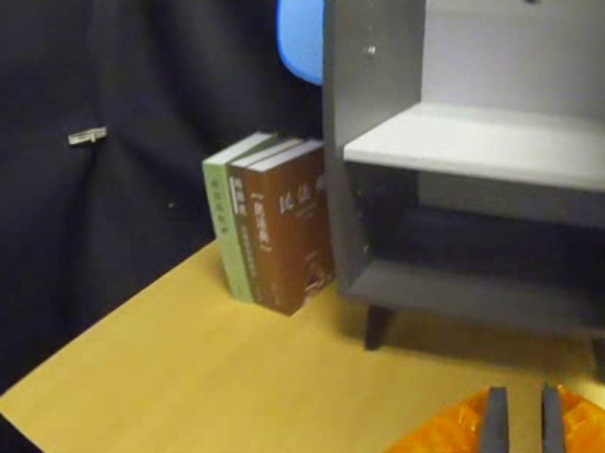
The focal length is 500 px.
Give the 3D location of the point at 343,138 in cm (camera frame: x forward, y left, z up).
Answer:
(55.6, -4.4, 11.2)

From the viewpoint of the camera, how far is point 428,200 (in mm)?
839

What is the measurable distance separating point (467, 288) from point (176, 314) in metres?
0.461

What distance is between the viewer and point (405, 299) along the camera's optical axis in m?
0.585

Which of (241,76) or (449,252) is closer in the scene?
(449,252)

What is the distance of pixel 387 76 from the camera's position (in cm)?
62.3

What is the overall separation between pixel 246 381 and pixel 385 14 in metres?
0.559

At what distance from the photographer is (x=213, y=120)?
1.090 m

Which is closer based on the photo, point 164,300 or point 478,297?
point 478,297

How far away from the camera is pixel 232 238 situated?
0.770 m

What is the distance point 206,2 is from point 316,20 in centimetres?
27.5

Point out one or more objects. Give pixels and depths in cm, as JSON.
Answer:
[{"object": "cabinet", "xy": [489, 70], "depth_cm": 68.4}]

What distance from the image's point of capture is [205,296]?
81.4 centimetres

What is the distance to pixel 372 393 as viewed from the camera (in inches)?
23.02

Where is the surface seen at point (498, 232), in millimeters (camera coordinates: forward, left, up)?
(704, -291, -12)

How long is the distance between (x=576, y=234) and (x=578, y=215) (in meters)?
0.068

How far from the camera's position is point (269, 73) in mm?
1005

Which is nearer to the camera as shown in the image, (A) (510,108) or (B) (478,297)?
(B) (478,297)
